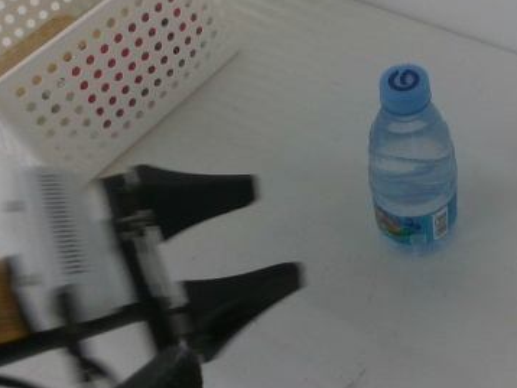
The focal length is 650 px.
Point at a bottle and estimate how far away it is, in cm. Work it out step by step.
Pixel: (412, 166)
Opposite edges: (368, 156), (455, 156)
Size in pixels = 455 - 368 = 87 px
True size ≈ 6.1 cm
Depth = focal length · true size / size in pixels = 650 · 6.1 / 87 = 45.6 cm
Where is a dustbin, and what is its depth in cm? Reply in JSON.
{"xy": [91, 49], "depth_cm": 53.1}
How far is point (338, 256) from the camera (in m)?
0.53
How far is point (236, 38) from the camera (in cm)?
68.2
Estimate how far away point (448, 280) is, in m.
0.51
